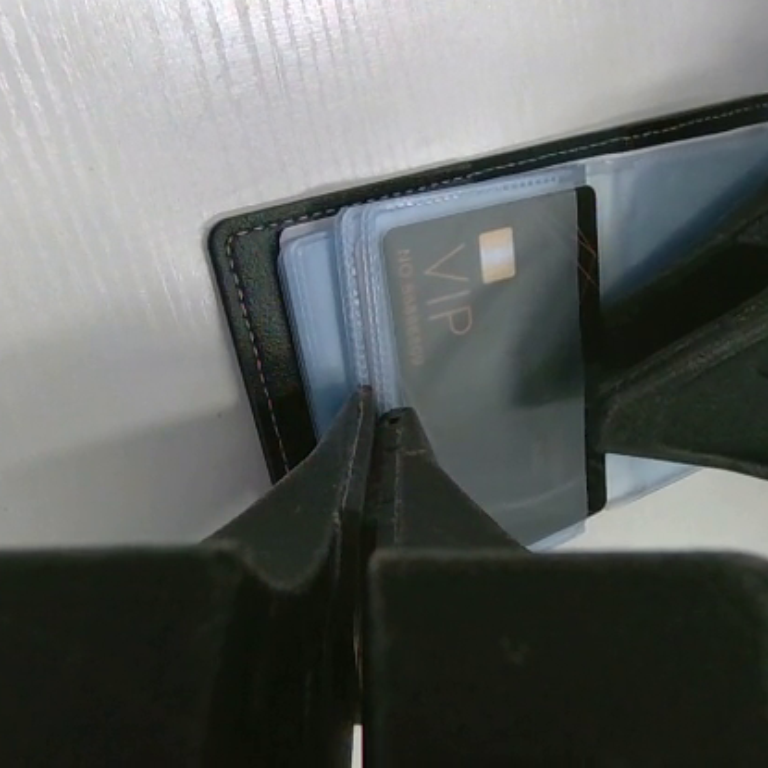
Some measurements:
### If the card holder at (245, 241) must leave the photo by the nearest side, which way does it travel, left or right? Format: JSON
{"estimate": "left"}

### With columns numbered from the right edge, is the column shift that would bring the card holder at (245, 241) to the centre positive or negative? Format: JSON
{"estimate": "negative"}

